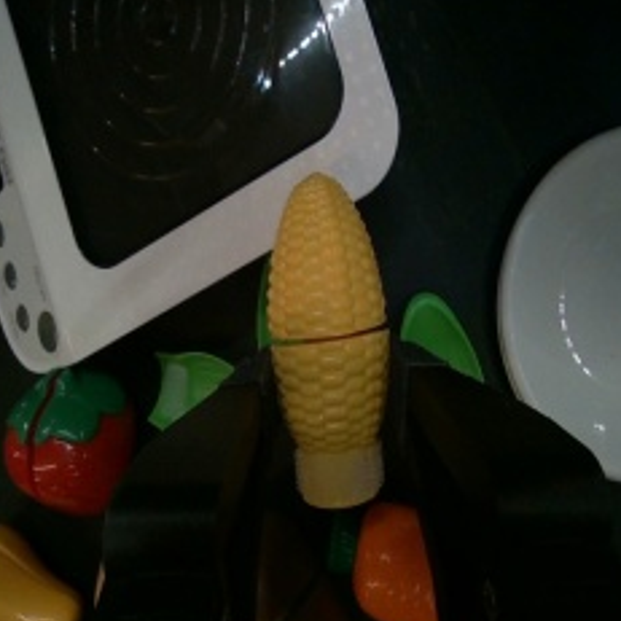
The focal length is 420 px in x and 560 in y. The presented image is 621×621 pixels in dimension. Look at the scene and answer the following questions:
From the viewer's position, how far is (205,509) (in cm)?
7.1

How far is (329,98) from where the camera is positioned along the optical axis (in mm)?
158

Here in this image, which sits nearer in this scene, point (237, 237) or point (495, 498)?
point (495, 498)

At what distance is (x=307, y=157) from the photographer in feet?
0.519

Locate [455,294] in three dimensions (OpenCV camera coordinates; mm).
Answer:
(63, -5, 184)

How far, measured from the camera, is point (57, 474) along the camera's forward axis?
16.9 cm

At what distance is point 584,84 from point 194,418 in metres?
0.186

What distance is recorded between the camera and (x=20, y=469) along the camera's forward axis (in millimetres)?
172

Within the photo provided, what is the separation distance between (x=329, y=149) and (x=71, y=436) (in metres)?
0.133

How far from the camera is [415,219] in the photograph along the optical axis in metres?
0.186

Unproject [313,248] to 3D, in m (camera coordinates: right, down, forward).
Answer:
(0.001, -0.013, 0.121)

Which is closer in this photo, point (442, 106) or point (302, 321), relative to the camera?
point (302, 321)

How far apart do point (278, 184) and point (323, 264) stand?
1.99 inches

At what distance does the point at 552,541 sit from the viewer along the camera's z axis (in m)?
0.071

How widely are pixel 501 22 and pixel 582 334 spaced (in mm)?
106

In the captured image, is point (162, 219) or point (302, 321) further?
point (162, 219)

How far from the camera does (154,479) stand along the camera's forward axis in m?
0.076

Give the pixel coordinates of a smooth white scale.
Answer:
[157,133]
